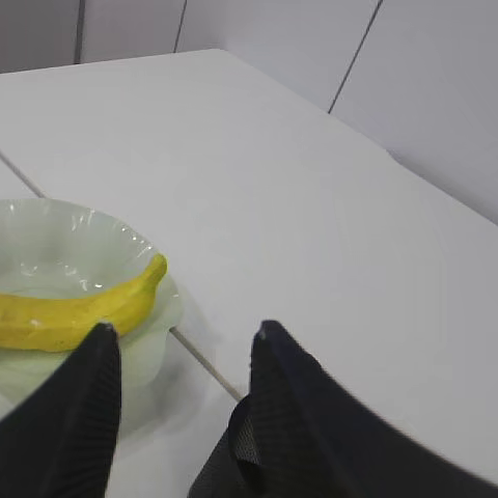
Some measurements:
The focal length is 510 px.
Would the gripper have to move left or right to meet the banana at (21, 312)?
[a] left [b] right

a

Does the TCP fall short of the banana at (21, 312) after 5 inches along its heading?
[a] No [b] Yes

b

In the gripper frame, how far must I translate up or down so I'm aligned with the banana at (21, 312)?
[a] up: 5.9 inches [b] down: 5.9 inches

b

